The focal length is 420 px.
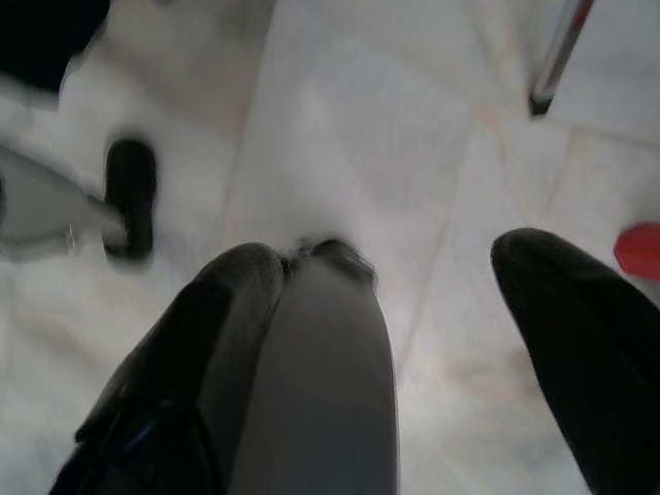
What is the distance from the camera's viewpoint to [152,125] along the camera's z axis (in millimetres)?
603

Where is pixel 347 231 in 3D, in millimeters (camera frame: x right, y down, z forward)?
(20, -13, 615)

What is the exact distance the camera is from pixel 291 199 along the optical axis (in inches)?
24.11

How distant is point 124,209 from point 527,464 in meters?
0.717

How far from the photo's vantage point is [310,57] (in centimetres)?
59.8

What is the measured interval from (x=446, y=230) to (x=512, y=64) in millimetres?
254

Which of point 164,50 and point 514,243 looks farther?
point 164,50

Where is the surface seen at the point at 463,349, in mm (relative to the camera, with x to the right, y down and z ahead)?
(196, 164, 630)

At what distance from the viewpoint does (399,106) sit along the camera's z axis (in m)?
0.603

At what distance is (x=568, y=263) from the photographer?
0.256 feet

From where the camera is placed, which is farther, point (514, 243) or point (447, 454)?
point (447, 454)

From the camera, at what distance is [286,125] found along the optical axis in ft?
1.983

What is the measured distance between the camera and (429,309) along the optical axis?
0.624 meters

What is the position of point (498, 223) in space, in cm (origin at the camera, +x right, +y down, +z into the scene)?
(24.3, -2.5, 61.4)

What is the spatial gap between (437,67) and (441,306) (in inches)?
13.70

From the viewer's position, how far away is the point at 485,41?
1.955 ft

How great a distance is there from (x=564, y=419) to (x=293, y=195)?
0.553m

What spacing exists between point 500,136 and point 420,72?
0.148 metres

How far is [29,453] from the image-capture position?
0.655 metres

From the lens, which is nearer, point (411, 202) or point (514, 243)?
point (514, 243)

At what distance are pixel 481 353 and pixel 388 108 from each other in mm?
389
